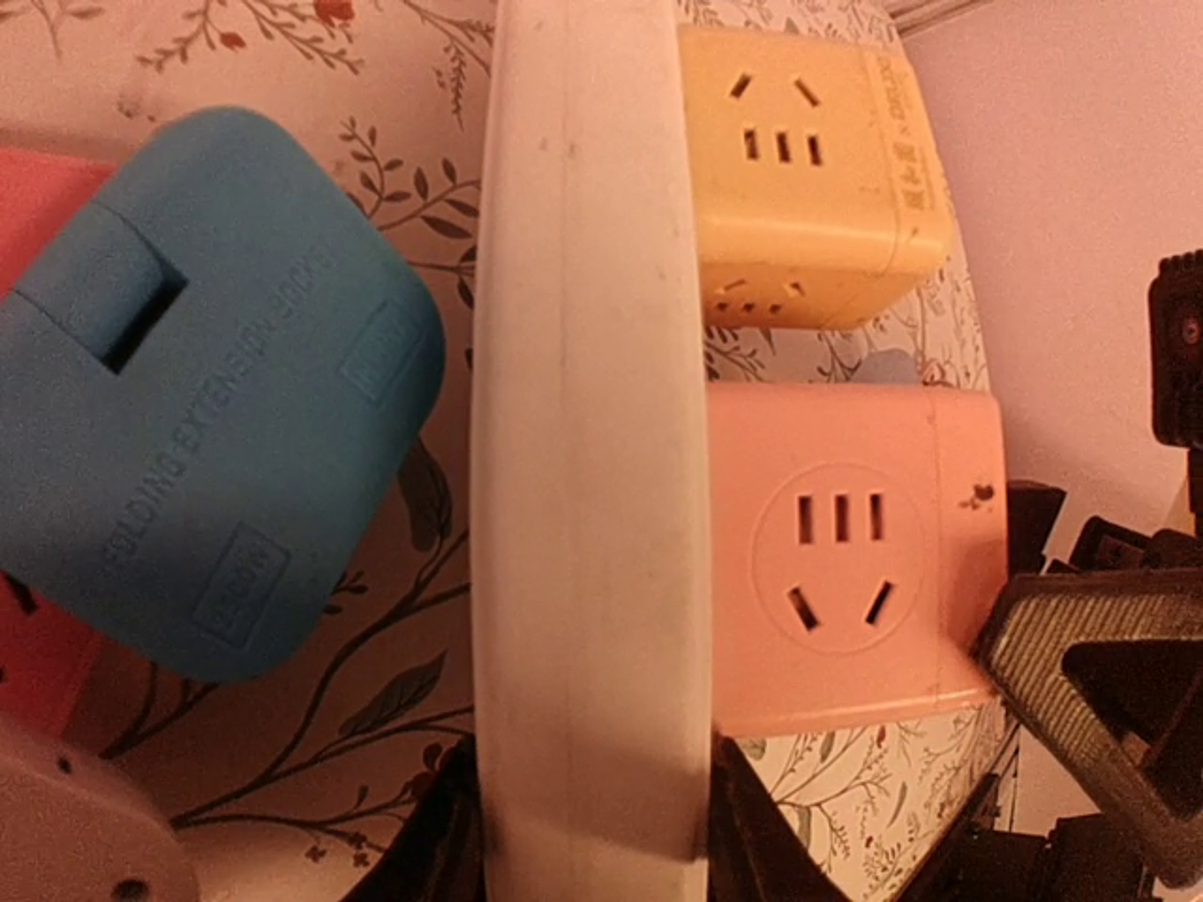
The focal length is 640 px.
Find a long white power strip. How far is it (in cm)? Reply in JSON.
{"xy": [591, 480], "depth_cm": 7.7}
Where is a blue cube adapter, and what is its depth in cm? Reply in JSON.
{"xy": [222, 346], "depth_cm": 6.7}
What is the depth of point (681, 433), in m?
0.078
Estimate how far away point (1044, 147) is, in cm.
46.0
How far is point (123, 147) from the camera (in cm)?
9.5
